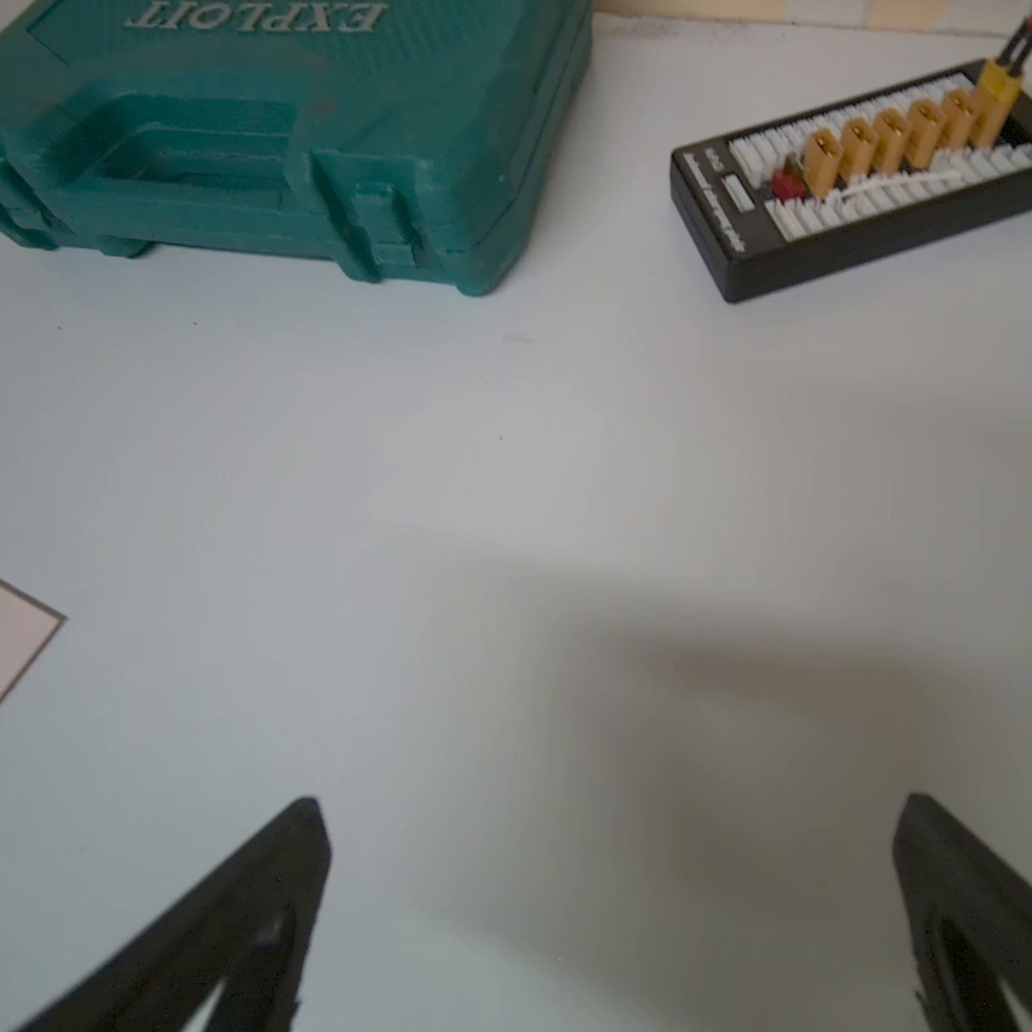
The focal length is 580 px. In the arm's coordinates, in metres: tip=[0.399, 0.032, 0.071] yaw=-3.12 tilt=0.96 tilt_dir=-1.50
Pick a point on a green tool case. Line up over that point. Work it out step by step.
Green tool case: at (267, 134)
Going straight down, the gripper lands at: (616, 840)
Gap right in the picture ≈ -0.131 m
Gap up in the picture ≈ 0.219 m
Picture right, in the arm's axes = (cos(yaw), sin(yaw)) = (cos(-3.12), sin(-3.12)) = (-1.000, -0.022)
Picture up, in the arm's axes = (-sin(yaw), cos(yaw)) = (0.022, -1.000)
Move = gap right · picture right + gap up · picture up = -0.131 · (-1.000, -0.022) + 0.219 · (0.022, -1.000) = (0.136, -0.216) m
New position = tip + move = (0.399, 0.032) + (0.136, -0.216) = (0.535, -0.184) m
Length of the move = √(0.136² + (-0.216)²) = 0.255 m
Lined up already (within 0.02 m)? 0.255 ≥ 0.02, so no
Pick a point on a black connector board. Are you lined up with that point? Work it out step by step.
Black connector board: at (883, 170)
Going straight down, the gripper lands at: (616, 840)
Gap right in the picture ≈ 0.100 m
Gap up in the picture ≈ 0.206 m
Picture right, in the arm's axes = (cos(yaw), sin(yaw)) = (cos(-3.12), sin(-3.12)) = (-1.000, -0.022)
Picture up, in the arm's axes = (-sin(yaw), cos(yaw)) = (0.022, -1.000)
Move = gap right · picture right + gap up · picture up = 0.100 · (-1.000, -0.022) + 0.206 · (0.022, -1.000) = (-0.095, -0.208) m
New position = tip + move = (0.399, 0.032) + (-0.095, -0.208) = (0.304, -0.176) m
Length of the move = √((-0.095)² + (-0.208)²) = 0.229 m
Lined up (within 0.02 m)? 0.229 ≥ 0.02, so no
